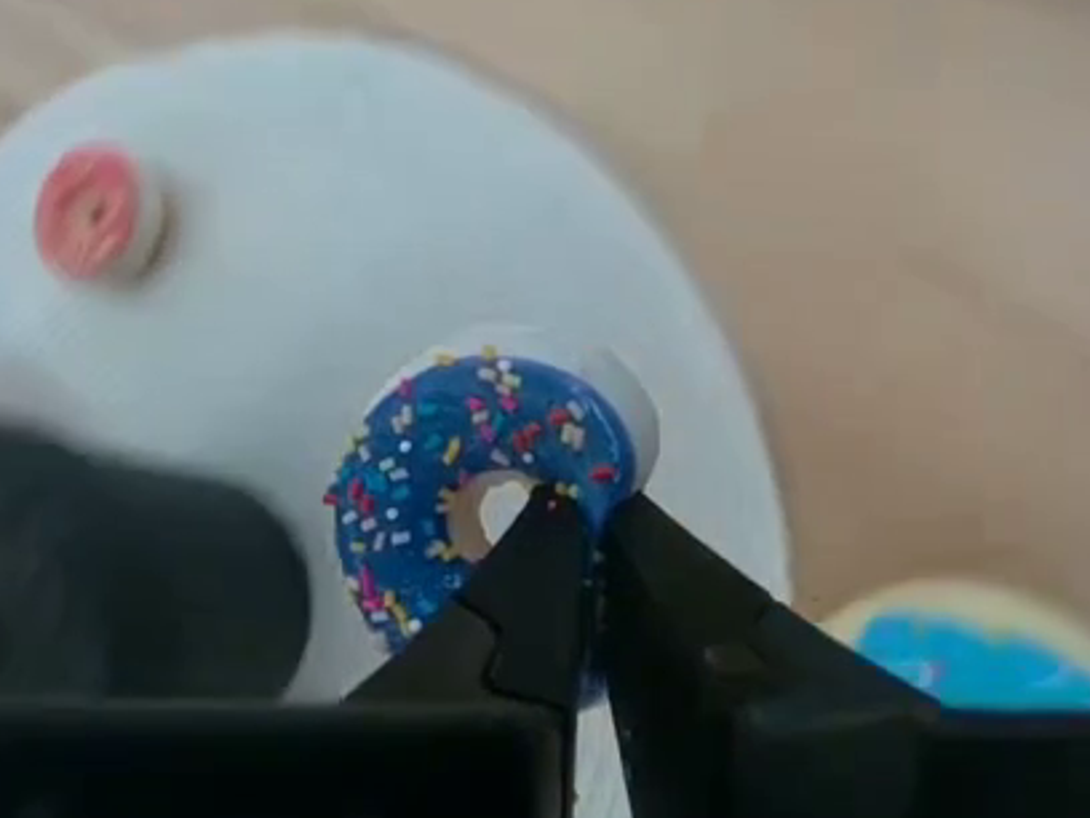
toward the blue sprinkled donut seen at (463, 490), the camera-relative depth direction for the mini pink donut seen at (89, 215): closer
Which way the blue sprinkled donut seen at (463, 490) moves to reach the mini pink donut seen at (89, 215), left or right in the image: left.
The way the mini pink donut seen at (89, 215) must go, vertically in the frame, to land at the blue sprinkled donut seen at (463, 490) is down.
